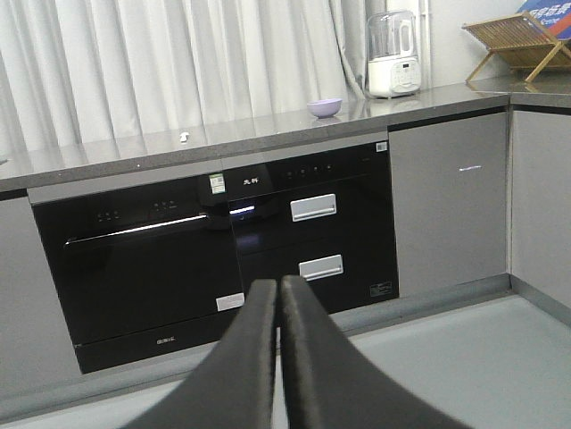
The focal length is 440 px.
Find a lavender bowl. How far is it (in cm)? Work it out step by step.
Pixel: (325, 107)
Edges: (309, 110), (341, 107)
Apparent size = sqrt((341 - 309)**2 + (110 - 107)**2) = 32 px
Physical size ~ 11.8 cm
Depth = focal length * physical size / apparent size = 440 * 11.8 / 32 = 162.2 cm
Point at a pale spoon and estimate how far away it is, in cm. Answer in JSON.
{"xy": [185, 138], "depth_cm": 160.5}
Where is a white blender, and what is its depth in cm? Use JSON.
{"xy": [392, 54], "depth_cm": 200.3}
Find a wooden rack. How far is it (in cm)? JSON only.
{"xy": [523, 40], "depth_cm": 190.0}
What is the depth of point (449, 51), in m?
2.17
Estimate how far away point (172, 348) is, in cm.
158.9
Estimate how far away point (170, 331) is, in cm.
156.9
